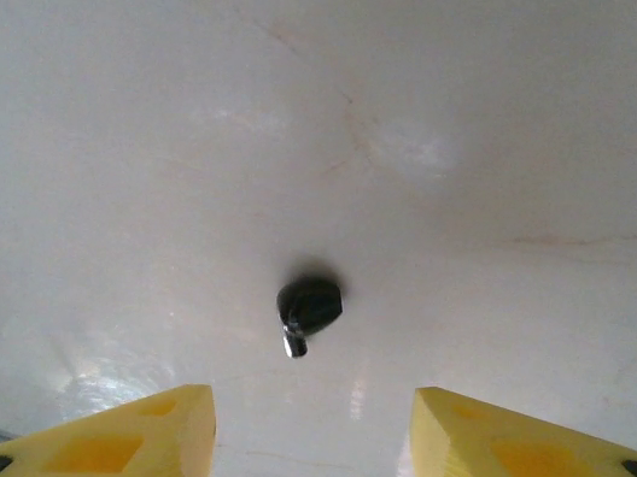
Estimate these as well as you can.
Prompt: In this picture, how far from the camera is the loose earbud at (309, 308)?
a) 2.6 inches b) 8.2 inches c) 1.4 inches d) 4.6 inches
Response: d

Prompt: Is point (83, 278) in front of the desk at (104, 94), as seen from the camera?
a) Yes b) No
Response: b

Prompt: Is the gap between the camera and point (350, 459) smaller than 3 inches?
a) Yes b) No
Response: b

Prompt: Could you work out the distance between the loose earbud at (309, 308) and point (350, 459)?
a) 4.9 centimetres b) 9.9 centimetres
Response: b

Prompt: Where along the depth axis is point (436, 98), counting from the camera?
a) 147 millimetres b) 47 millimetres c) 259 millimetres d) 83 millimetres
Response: d

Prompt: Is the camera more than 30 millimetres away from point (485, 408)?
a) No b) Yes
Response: b

